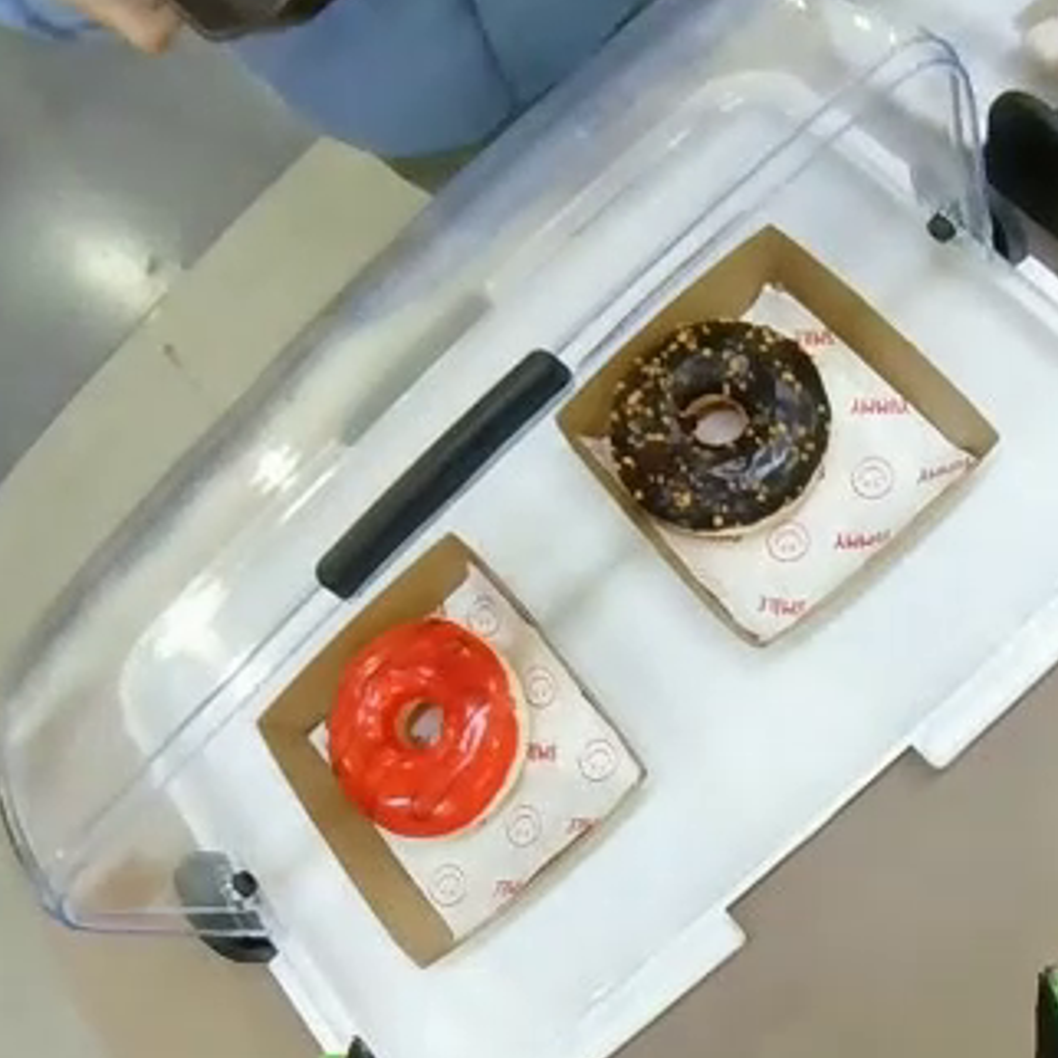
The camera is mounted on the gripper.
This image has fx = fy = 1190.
estimated width of the red-glazed donut (m)	0.086
